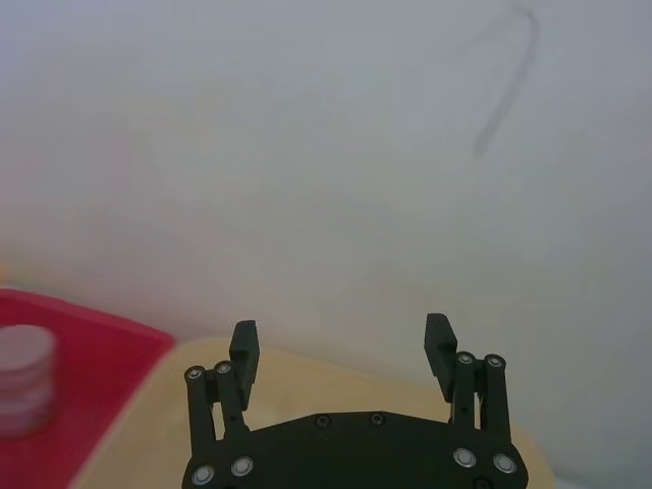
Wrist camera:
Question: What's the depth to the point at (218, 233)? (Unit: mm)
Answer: About 403 mm.

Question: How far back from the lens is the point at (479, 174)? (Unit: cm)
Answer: About 33.9 cm.

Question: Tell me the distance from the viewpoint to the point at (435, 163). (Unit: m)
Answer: About 0.342 m.

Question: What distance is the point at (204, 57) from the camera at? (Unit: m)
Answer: About 0.333 m.

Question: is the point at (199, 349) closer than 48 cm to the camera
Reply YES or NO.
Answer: YES.

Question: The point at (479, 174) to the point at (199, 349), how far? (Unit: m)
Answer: About 0.296 m.

